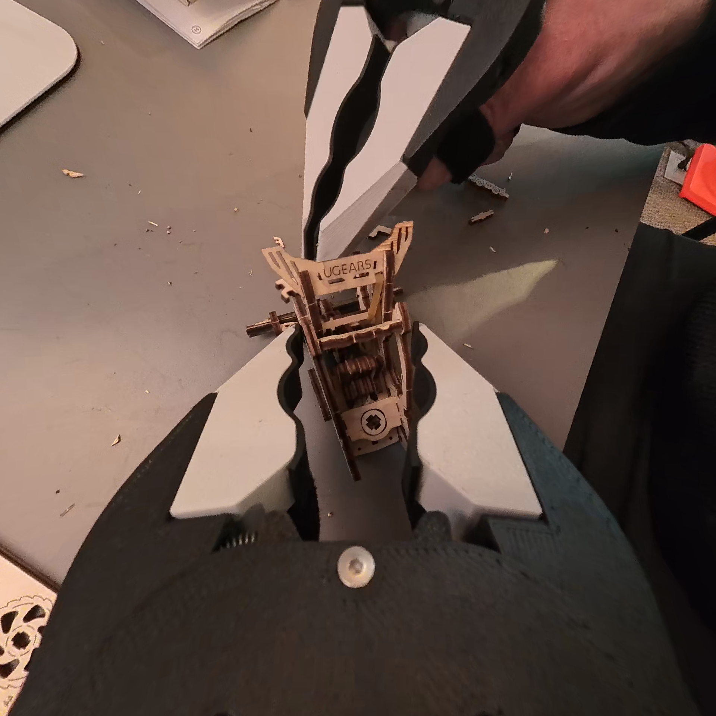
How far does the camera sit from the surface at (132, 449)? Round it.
15 centimeters
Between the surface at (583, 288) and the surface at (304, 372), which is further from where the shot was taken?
the surface at (583, 288)
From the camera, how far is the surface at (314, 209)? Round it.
14 centimeters
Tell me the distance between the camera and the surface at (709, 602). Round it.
15 centimeters
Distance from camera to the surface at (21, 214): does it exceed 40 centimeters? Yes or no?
no
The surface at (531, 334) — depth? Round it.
19 centimeters
